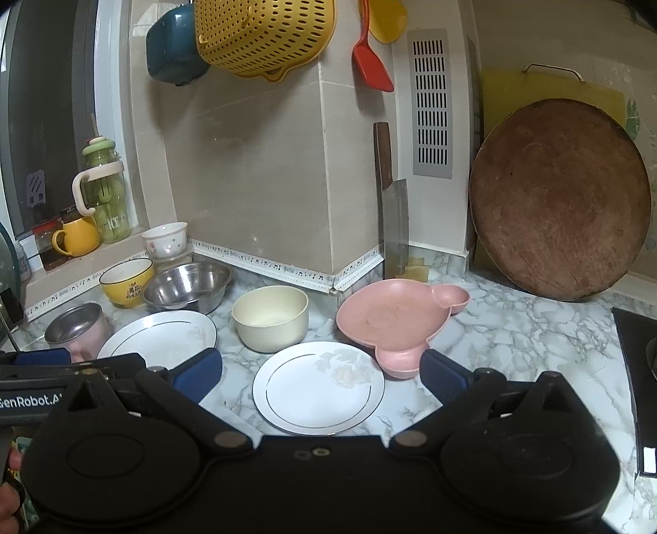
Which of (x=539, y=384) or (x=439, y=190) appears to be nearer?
(x=539, y=384)

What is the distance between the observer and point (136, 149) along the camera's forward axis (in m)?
0.578

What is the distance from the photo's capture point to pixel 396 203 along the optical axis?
21.29 inches

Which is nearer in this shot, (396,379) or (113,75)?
(396,379)

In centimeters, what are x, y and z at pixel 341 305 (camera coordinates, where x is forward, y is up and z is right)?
(47.2, -4.0, 2.9)

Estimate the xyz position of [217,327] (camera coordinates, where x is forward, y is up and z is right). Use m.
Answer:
(0.495, -0.082, -0.179)

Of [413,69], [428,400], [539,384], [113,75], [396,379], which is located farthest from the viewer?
[113,75]

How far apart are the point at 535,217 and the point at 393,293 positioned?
30.4 cm

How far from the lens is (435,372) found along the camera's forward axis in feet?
0.377

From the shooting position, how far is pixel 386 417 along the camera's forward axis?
31.2 centimetres

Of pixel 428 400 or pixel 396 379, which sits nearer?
pixel 428 400

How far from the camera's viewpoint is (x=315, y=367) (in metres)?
0.391

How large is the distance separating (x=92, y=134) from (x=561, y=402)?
0.879 meters

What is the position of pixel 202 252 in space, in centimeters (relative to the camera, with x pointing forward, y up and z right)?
(66.6, 6.3, -27.8)

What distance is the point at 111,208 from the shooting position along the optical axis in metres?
0.573

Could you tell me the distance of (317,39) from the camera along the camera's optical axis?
29.6 cm

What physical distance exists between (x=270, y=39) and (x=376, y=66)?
0.201 m

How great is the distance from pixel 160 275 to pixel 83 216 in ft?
0.808

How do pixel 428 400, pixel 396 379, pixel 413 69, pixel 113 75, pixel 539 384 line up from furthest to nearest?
pixel 113 75 > pixel 413 69 > pixel 396 379 > pixel 428 400 > pixel 539 384

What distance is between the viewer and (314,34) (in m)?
0.290

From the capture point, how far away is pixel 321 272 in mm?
484

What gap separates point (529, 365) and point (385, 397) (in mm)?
220

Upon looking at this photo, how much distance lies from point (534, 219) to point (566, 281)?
14.3 cm
